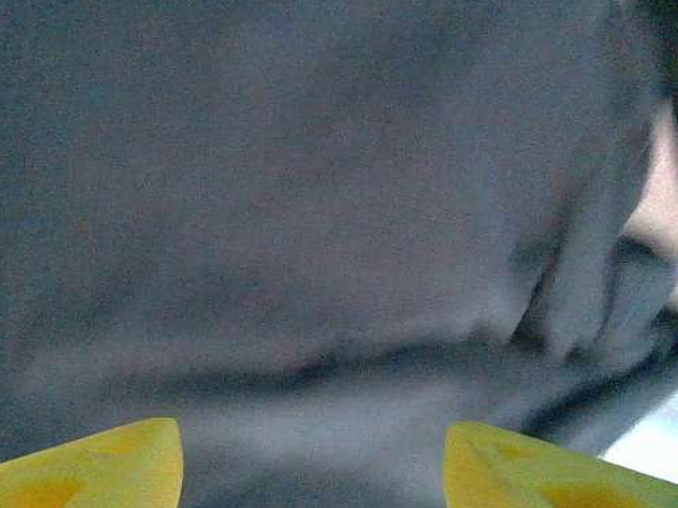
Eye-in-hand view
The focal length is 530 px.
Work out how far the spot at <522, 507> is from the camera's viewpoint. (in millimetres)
64mm

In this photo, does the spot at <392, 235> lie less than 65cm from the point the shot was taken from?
Yes

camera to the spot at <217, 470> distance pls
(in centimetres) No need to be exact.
26cm

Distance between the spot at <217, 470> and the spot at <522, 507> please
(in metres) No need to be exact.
0.23m

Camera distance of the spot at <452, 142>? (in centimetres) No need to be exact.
30cm

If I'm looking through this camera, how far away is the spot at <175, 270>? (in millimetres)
227mm

